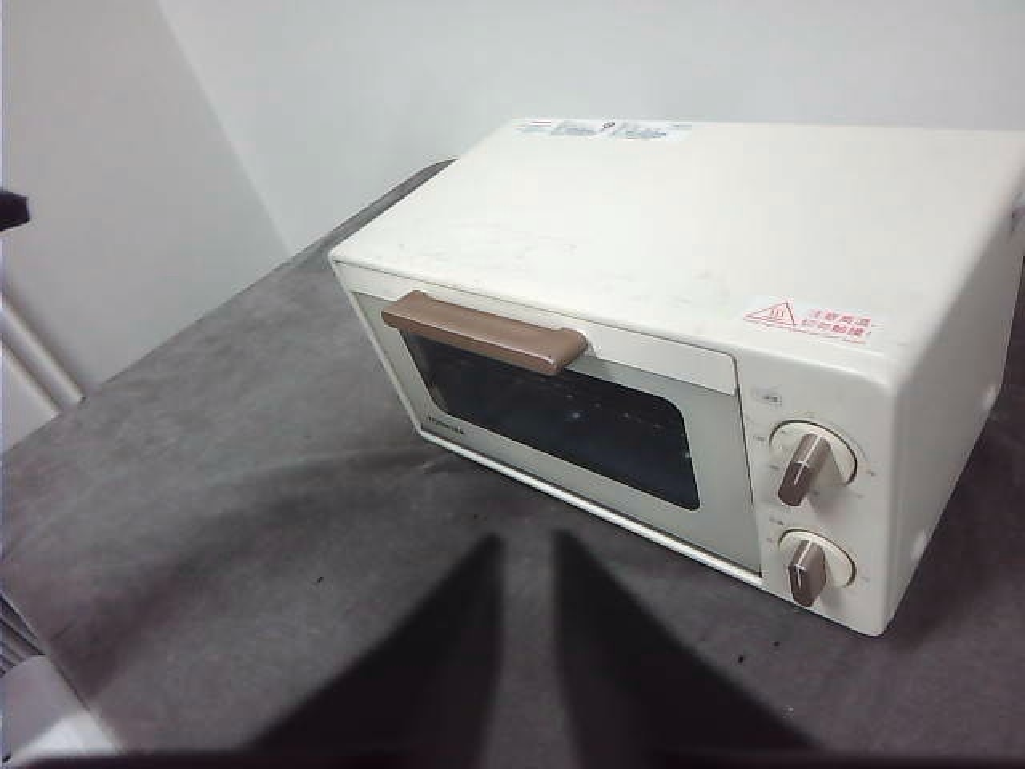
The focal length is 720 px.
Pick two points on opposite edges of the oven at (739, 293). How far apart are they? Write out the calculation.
Physical size ≈ 38.0 cm
Edges: (452, 164), (991, 406)
Size in pixels = sqrt((991 - 452)^2 + (406 - 164)^2) = 591 px
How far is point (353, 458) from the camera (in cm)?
62.6
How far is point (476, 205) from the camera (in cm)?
46.9
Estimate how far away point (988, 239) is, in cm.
31.4
